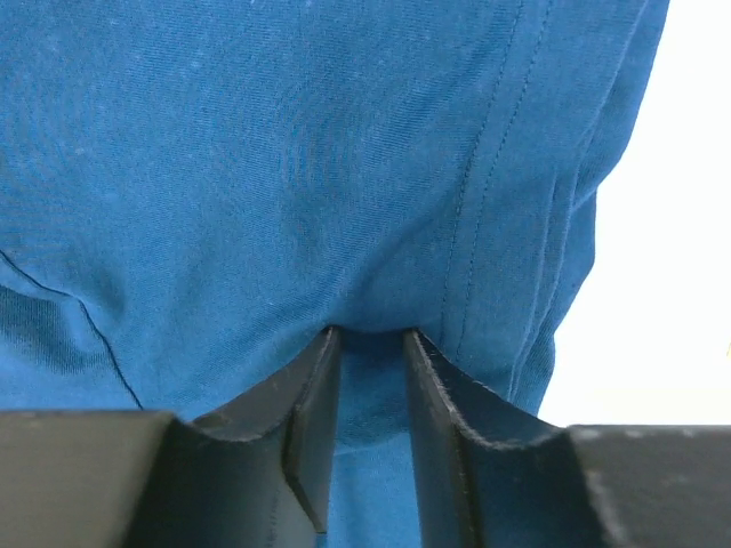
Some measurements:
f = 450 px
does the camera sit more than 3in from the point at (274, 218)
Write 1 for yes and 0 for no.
1
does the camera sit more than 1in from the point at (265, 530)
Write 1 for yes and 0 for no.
1
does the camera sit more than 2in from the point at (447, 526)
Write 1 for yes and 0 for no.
1
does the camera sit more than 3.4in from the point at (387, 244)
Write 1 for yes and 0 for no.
1
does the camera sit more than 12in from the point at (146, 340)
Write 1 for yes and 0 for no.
0
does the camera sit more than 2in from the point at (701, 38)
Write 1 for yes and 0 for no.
1
